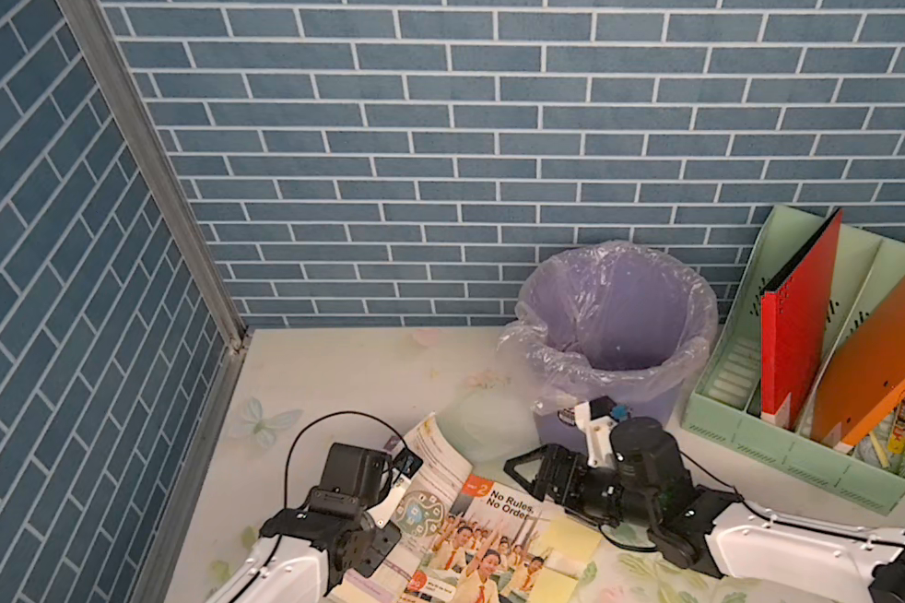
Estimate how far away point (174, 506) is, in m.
1.057
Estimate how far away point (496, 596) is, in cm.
90.3
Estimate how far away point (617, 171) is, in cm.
101.8
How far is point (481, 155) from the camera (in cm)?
100.1
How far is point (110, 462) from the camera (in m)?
0.906
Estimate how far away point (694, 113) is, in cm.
95.2
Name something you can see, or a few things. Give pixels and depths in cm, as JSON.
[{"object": "clear plastic bin liner", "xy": [598, 320], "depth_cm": 102.3}, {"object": "red folder", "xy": [797, 312], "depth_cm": 90.8}, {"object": "green file organizer rack", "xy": [832, 354], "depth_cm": 114.4}]
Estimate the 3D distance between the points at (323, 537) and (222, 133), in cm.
66.8
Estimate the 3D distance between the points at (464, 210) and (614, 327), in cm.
30.2
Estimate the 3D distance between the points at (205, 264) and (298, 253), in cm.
15.2
